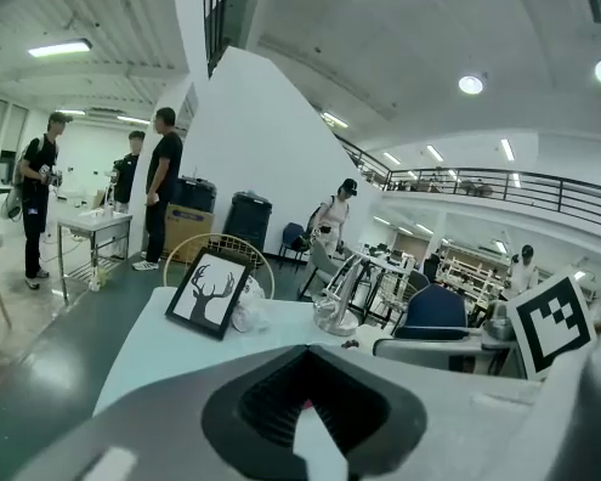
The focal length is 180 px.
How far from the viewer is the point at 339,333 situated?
50.1cm

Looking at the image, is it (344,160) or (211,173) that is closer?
(211,173)

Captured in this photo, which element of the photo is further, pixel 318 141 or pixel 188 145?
pixel 318 141

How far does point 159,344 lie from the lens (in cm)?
27.1

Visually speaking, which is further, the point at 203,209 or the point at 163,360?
the point at 203,209

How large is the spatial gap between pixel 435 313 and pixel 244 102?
3.65 m

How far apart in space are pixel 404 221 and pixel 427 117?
2803 mm

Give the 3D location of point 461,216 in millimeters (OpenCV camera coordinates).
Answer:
(3653, -604, 3363)

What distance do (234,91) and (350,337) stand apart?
140.23 inches

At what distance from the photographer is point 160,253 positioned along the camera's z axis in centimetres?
177.9

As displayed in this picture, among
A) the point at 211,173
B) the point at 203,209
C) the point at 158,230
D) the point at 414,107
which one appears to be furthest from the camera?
the point at 414,107

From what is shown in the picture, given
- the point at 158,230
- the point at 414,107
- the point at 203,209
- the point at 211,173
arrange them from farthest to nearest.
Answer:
1. the point at 414,107
2. the point at 211,173
3. the point at 203,209
4. the point at 158,230

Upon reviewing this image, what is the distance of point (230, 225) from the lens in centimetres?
236.1

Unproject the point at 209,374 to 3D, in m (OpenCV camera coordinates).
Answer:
(-0.040, 0.057, 0.063)

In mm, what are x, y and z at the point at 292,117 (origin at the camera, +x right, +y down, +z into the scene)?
(-153, -2148, 2899)

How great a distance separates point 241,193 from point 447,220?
453.0cm

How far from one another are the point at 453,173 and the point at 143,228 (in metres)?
6.34

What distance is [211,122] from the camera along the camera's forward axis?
2.46 meters

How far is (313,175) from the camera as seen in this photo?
10.784ft

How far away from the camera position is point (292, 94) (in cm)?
281.2

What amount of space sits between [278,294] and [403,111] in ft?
17.80

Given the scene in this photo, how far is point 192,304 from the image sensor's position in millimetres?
375

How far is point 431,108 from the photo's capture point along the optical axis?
3376 millimetres
